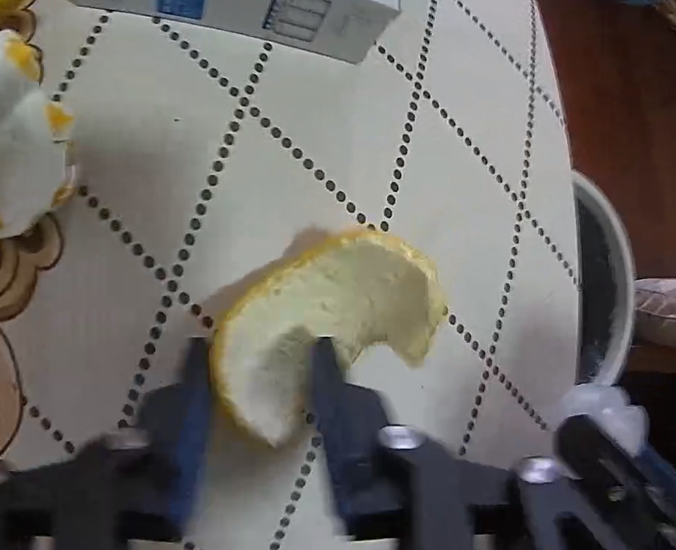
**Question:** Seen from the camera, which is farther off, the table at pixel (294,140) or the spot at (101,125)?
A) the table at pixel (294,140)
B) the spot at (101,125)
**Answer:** A

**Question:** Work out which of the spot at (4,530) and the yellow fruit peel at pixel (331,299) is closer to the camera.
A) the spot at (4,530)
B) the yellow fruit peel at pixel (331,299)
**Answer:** A

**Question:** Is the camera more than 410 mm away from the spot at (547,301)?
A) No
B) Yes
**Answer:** A

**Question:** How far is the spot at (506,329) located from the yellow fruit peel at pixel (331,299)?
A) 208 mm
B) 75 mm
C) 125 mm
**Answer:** B

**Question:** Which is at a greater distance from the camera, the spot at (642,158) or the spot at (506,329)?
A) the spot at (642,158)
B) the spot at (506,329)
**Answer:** A

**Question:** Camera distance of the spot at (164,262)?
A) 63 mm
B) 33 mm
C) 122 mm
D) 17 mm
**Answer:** C

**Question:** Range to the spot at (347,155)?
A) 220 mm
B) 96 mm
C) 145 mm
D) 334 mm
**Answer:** C

